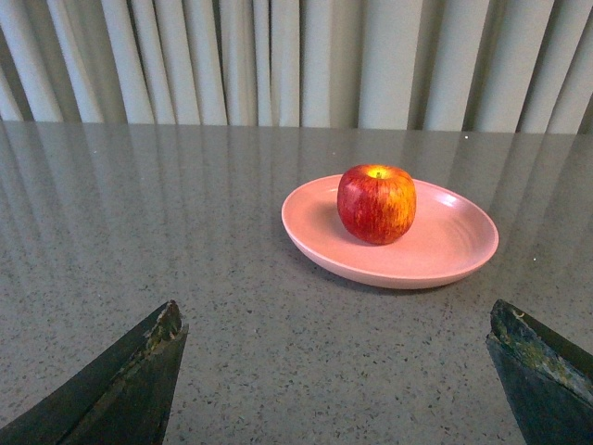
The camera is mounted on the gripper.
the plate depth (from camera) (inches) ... 13
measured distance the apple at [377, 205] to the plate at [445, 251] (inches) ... 3
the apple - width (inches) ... 3
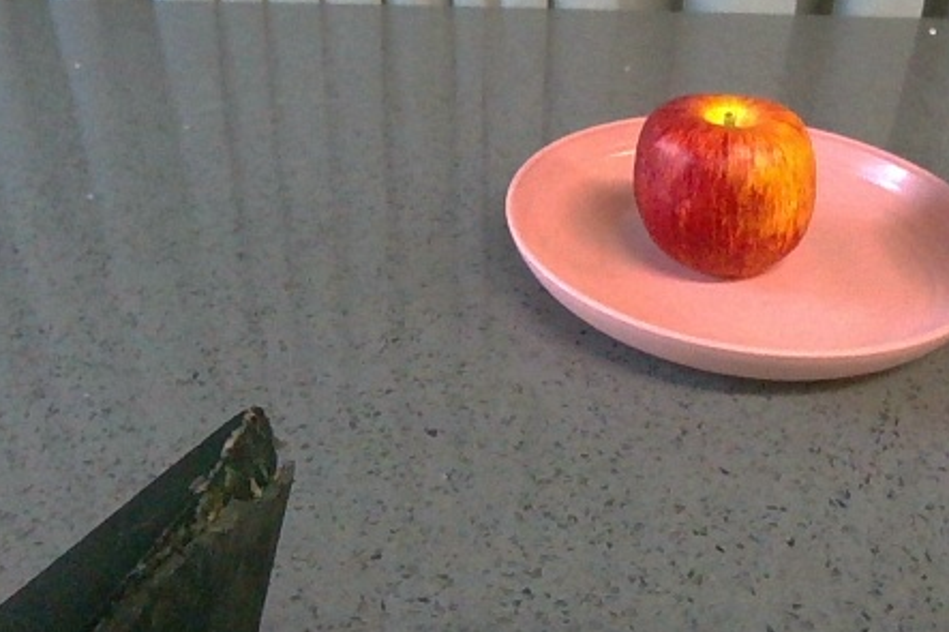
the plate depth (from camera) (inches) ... 13
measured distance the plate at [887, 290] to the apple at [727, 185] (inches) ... 3
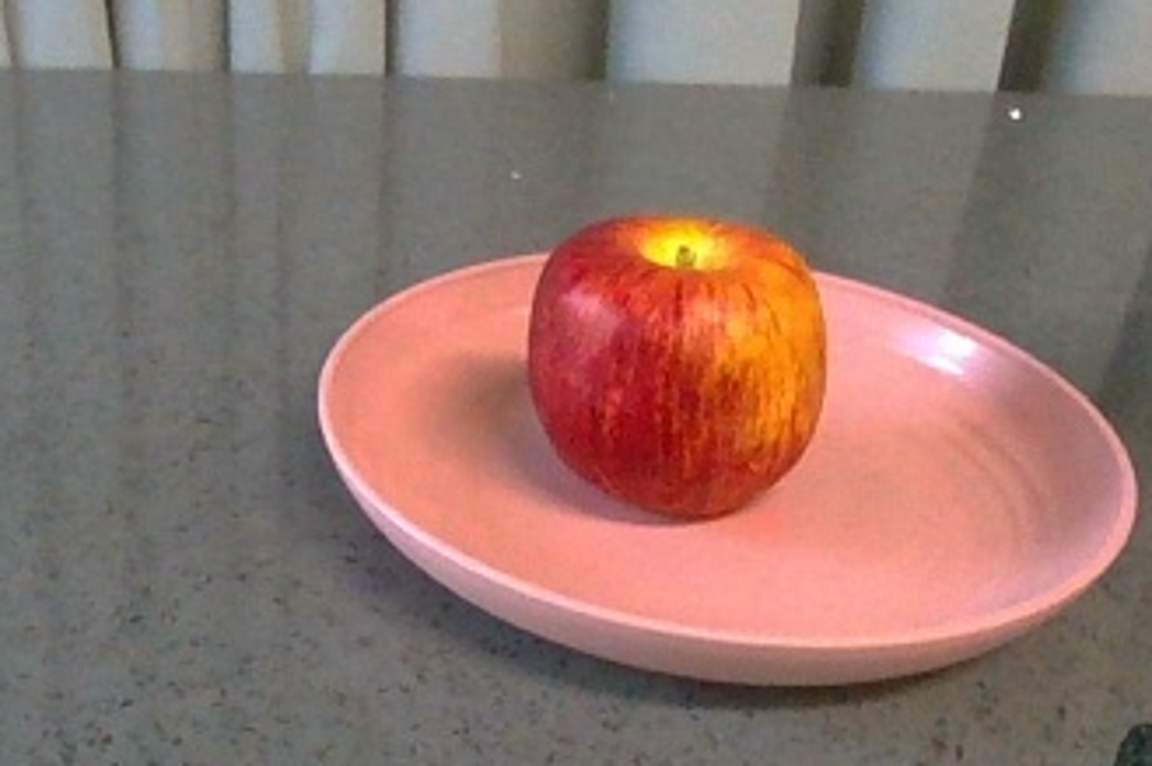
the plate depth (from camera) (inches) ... 13
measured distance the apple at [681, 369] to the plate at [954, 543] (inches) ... 3
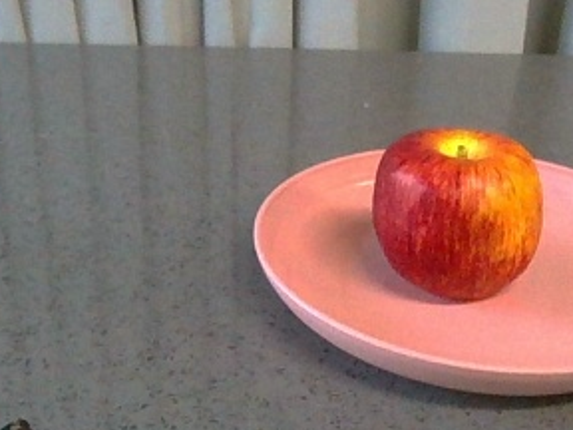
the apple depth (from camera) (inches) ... 12
